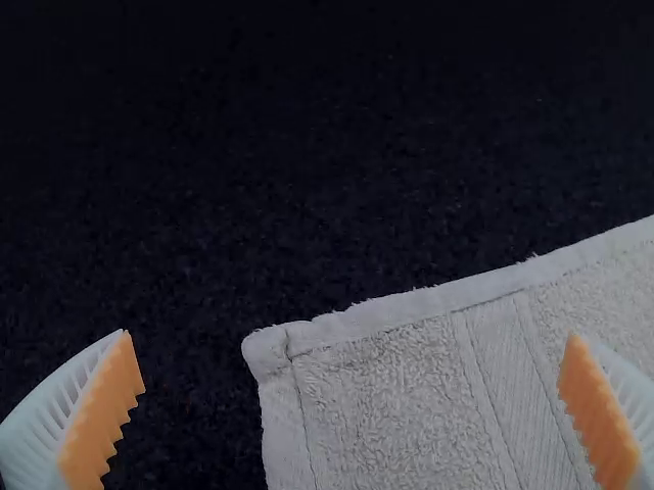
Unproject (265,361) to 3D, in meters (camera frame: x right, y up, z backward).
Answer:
(-0.024, -0.028, -0.146)

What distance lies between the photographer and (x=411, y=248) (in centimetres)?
17.2

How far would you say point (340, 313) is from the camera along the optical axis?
15.3cm

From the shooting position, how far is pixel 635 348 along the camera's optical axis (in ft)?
0.522

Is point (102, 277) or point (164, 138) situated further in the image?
point (164, 138)

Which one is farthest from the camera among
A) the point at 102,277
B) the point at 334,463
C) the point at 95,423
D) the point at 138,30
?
the point at 138,30

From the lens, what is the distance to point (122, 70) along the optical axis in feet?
0.662

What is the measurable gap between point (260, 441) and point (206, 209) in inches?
2.94

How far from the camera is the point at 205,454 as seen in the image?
0.449ft

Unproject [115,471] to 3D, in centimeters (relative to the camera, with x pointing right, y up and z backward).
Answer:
(-6.6, -6.0, -13.1)

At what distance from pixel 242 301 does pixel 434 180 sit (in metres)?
0.075

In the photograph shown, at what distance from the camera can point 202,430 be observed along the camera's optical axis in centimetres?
14.0

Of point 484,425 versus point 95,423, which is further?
point 484,425

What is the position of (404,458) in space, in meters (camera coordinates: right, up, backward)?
(0.013, -0.054, -0.140)

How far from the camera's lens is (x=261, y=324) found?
0.156 m

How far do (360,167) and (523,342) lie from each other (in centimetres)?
7.7

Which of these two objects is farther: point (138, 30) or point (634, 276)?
point (138, 30)

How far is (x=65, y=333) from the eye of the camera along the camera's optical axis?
14.9 cm

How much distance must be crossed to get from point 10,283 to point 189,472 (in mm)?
89

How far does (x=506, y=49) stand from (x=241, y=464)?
0.194 meters

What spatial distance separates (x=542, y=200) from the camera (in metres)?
0.185

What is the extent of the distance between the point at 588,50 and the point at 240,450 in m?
0.226

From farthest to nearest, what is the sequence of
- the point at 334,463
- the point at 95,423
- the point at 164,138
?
the point at 164,138
the point at 334,463
the point at 95,423
